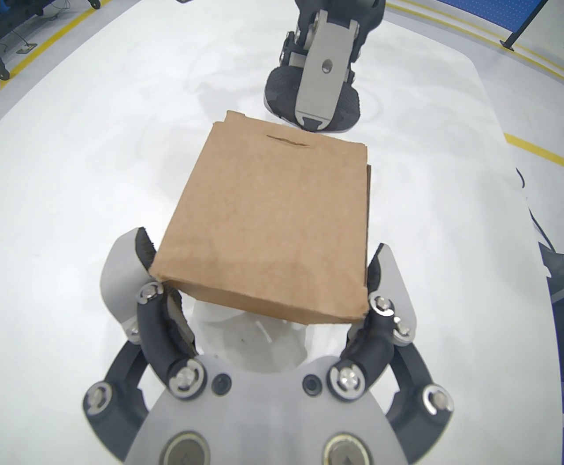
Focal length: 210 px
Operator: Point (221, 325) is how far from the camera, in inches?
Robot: Point (221, 325) is at a depth of 5.5 inches.
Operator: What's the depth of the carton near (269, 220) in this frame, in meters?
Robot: The carton near (269, 220) has a depth from the camera of 0.090 meters.
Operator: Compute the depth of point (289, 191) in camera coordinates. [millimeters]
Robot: The distance between the lens and point (289, 191) is 97 millimeters.
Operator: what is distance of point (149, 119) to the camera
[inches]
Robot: Along the camera's viewing axis, point (149, 119) is 7.9 inches out.
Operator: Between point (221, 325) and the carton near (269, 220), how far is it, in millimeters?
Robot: The distance from the carton near (269, 220) to point (221, 325) is 89 millimeters.
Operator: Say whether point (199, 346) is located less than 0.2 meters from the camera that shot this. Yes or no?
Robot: Yes.
